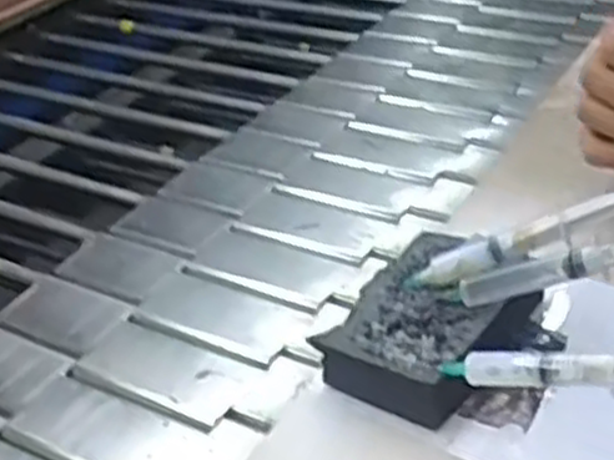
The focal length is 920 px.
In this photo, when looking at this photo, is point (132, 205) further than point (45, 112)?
No

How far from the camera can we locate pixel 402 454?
18.77 inches

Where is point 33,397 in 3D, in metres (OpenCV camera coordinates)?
(-0.184, 0.113, 0.631)

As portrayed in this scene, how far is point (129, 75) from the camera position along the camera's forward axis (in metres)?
1.074

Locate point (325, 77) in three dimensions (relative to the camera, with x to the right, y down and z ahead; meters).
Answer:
(0.021, -0.168, 1.025)

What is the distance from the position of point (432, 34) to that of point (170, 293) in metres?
0.535

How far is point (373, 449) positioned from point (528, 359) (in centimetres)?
9.9

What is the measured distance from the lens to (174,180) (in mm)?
853

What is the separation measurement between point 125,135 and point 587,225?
583 mm

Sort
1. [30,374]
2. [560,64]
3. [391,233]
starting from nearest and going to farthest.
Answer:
[30,374] → [391,233] → [560,64]

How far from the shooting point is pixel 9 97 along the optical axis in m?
1.061

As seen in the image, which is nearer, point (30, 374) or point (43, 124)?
point (30, 374)

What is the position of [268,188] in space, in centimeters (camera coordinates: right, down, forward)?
(-3.3, -3.6, 82.0)

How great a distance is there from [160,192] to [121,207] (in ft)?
0.138

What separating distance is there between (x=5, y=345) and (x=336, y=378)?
0.939 feet

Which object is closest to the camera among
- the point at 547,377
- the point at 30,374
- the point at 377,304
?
the point at 547,377

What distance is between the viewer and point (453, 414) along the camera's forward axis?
0.491 metres

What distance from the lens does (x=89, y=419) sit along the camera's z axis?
60.5 cm

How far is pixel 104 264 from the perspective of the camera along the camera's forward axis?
29.36 inches

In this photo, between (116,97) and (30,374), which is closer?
(30,374)

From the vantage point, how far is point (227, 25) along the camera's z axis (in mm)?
1192

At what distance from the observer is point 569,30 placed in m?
1.054

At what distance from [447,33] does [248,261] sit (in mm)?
488
